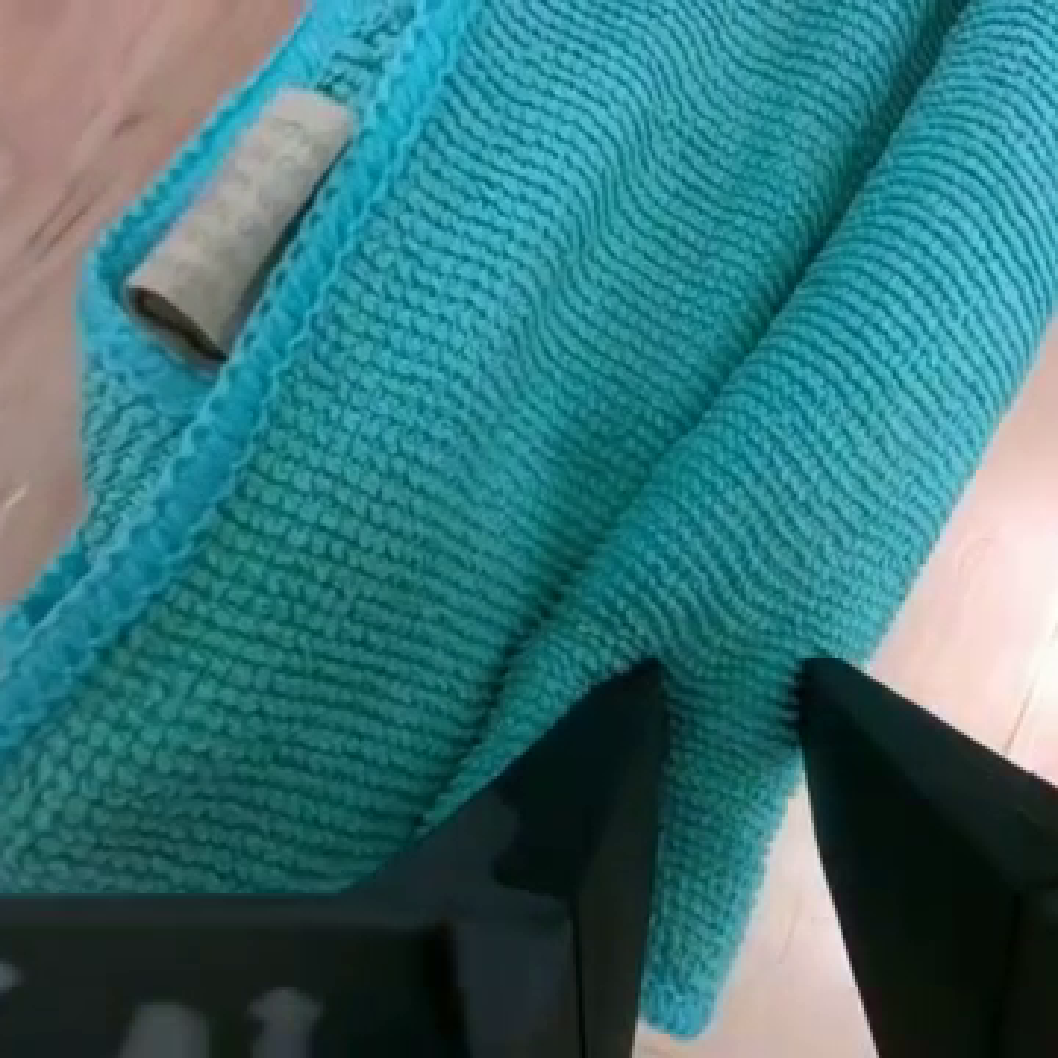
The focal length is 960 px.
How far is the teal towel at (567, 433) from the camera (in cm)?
10.7
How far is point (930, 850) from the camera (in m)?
0.069
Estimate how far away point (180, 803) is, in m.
0.095
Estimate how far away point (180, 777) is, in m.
0.094
